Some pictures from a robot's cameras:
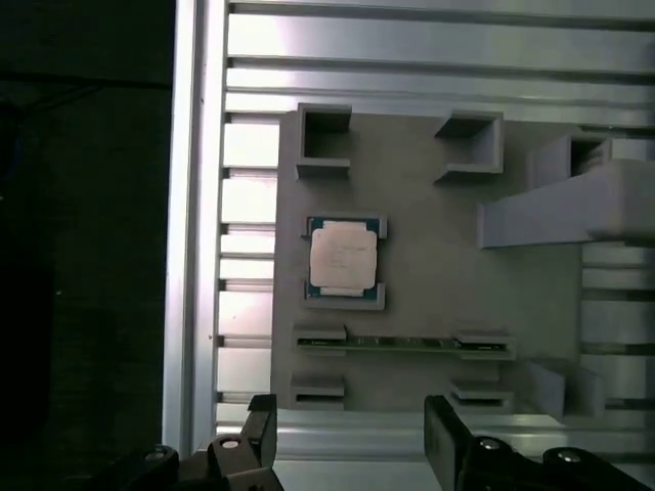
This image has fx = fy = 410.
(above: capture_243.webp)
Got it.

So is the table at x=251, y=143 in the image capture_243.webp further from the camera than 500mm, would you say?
No
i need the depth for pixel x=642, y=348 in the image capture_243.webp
294mm
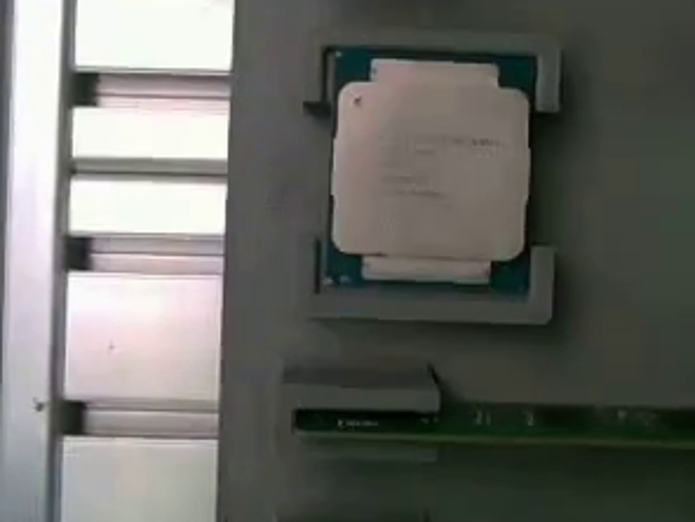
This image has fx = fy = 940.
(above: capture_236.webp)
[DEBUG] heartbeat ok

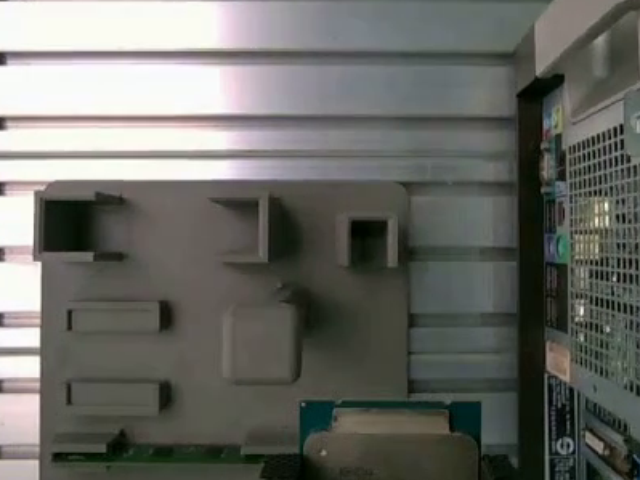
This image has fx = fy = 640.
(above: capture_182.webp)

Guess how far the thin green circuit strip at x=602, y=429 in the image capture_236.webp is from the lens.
210mm
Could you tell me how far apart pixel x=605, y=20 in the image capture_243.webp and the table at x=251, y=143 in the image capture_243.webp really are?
275mm
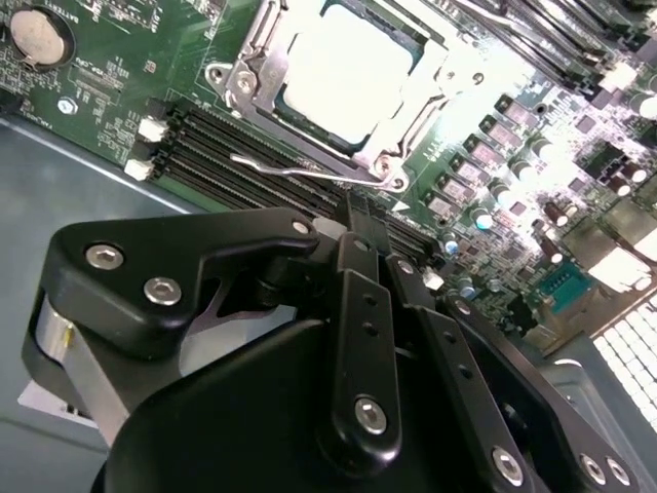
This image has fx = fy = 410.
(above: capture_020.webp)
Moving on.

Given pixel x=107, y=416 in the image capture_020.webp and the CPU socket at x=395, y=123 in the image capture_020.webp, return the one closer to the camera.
Pixel x=107, y=416 in the image capture_020.webp
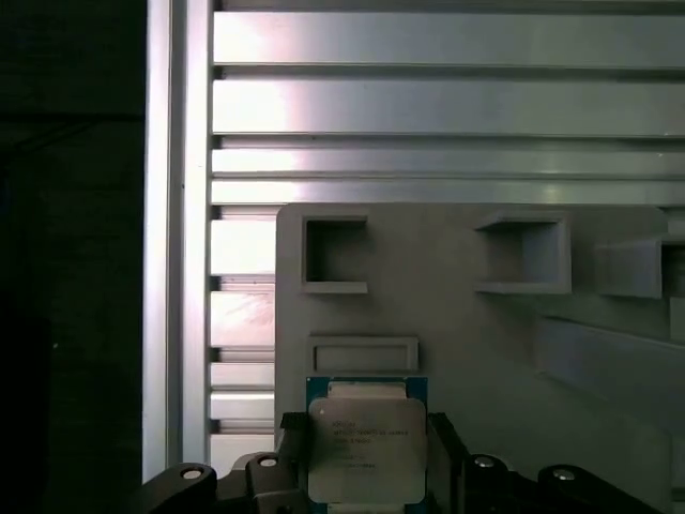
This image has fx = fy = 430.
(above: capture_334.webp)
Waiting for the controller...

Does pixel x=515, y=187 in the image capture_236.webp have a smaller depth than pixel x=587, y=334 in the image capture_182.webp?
Yes
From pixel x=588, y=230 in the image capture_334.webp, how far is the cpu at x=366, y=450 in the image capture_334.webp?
176mm
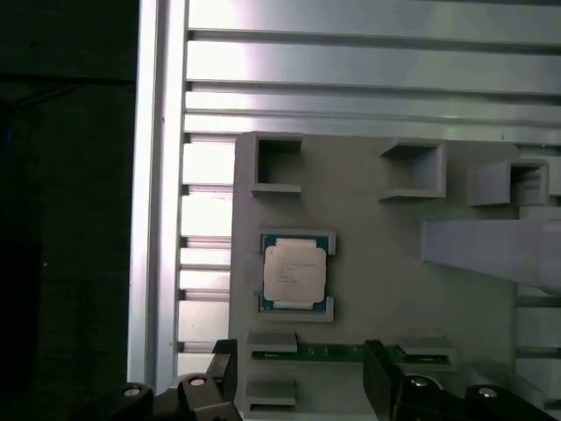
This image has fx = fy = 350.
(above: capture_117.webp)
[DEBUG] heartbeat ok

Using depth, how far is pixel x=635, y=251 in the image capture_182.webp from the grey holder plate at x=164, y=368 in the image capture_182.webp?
267mm
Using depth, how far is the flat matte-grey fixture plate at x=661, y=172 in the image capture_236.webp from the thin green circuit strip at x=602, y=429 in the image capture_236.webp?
60mm
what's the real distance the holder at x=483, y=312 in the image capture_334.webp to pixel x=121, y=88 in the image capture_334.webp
1171mm
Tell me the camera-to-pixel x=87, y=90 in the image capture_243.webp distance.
1058mm
